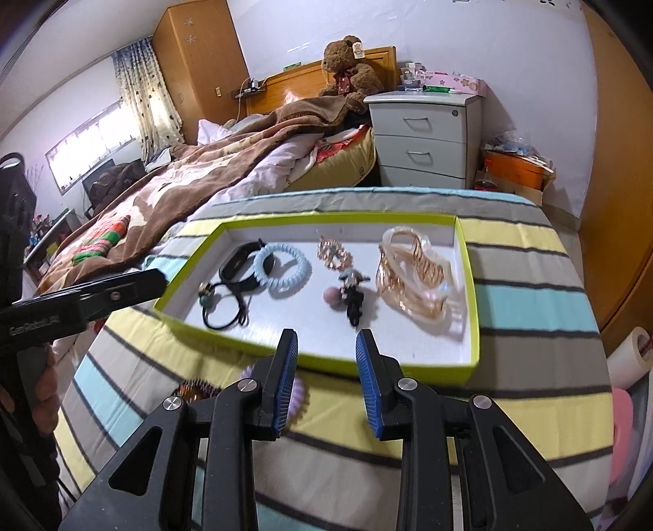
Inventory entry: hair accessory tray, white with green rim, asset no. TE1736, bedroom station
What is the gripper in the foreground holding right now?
Nothing, its jaws are empty
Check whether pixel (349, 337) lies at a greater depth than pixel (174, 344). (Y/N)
N
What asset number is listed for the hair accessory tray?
TE1736
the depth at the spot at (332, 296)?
19.9 centimetres
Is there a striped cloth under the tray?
Yes, the tray is resting on a striped cloth.
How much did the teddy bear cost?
Can't tell from the photo
